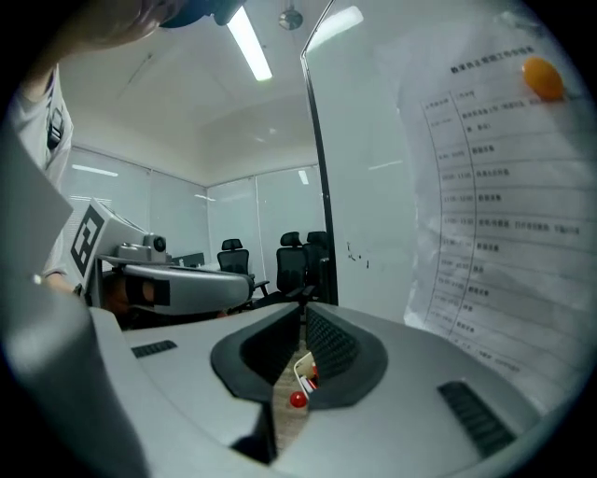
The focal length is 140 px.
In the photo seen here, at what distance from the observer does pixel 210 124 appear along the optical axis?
7.238 ft

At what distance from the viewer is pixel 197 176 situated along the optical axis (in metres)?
2.240

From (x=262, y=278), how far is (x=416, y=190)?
2.552 m

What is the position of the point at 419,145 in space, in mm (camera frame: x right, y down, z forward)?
(100, -77, 86)

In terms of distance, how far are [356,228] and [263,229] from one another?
231.9 centimetres

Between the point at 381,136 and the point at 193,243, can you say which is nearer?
the point at 381,136

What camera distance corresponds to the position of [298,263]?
1697mm

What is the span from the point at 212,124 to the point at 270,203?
2253mm

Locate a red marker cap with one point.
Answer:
[298, 400]

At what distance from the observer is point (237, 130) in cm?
229.4

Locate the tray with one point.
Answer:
(304, 368)

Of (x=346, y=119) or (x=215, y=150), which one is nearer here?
(x=346, y=119)

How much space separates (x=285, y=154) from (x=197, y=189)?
1814 millimetres

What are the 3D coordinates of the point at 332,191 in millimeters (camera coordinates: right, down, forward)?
(52, -74, 227)

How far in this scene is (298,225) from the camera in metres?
2.306

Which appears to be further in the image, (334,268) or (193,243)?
(193,243)

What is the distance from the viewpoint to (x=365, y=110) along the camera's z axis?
0.425 feet

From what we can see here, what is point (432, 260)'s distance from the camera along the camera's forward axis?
9.2 centimetres

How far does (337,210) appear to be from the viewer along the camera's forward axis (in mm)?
223
